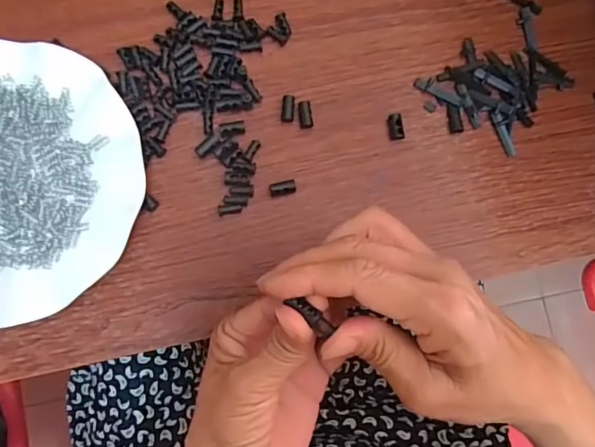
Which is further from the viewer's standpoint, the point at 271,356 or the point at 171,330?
the point at 171,330

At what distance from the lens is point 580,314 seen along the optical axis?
0.900 meters

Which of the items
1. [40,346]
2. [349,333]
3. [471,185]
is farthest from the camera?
[471,185]

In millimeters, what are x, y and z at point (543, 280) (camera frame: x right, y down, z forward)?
(441, 102, 897)

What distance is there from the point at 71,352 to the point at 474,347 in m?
0.258

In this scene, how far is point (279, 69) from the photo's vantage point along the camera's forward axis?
372 millimetres

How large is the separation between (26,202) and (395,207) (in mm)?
256

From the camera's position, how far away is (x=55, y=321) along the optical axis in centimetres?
33.8

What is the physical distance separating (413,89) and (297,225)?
136 millimetres

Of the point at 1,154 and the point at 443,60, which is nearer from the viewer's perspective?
the point at 1,154

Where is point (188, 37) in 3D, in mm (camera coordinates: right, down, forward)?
(-80, -136, 366)

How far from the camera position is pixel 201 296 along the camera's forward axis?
0.344 metres

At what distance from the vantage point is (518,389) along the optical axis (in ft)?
0.775

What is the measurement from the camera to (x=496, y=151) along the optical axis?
0.375 metres

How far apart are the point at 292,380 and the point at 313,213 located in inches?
4.89

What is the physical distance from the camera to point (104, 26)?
0.364m

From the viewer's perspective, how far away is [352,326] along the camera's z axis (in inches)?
9.17

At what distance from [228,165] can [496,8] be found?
9.57 inches

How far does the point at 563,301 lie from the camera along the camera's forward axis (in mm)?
899

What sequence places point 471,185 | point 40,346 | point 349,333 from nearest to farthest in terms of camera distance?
point 349,333
point 40,346
point 471,185

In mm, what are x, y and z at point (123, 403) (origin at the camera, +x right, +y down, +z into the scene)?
(-147, 153, 422)

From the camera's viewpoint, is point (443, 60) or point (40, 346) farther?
point (443, 60)

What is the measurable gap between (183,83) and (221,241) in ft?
0.388
